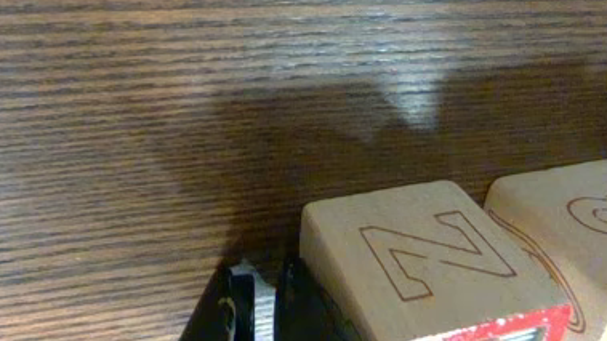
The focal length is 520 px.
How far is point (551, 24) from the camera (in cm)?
8.6
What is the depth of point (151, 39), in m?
0.073
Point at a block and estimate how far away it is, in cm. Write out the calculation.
Pixel: (455, 311)
Edges: (326, 292), (557, 287)
Span in the image = sqrt((557 - 326)^2 + (292 - 287)^2) = 231 px
Real span ≈ 3.4 cm
Distance from the camera = focal length * real span / span in the image = 520 * 3.4 / 231 = 7.7 cm
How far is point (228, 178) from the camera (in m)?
0.086
